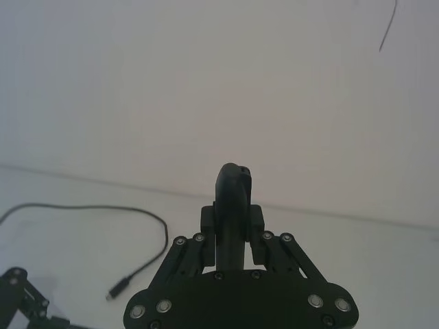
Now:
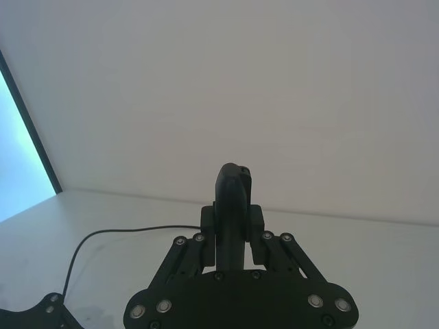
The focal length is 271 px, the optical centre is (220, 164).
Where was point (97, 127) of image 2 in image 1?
[35, 99]
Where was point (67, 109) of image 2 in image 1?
out of view
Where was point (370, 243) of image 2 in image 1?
[286, 229]
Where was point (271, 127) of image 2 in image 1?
[215, 123]
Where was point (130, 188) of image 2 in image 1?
[65, 167]
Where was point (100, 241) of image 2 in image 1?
[29, 215]
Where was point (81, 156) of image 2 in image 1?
[9, 127]
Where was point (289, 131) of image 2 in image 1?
[231, 129]
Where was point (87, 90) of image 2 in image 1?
[30, 57]
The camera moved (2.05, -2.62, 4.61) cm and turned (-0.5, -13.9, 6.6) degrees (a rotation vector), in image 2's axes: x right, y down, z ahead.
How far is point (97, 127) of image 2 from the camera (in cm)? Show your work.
In image 1: (35, 99)
Lens distortion: small
Corrected for the turn = (35, 99) rotated by (0.5, 13.9, -6.6) degrees = (113, 120)
Shift in x = 113 - 97 = 16 px
Pixels from centre = 113 - 220 = -107 px
Depth = (focal length * move right - pixels from centre * move ahead) / shift = (271 * 2.05 - (-107) * 4.61) / 16 = (555.55 - (-493.27)) / 16 = 1048.82 / 16 = 65.6 cm
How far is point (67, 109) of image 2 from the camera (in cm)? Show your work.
In image 1: out of view, so can't triangulate
Depth: about 68.4 cm
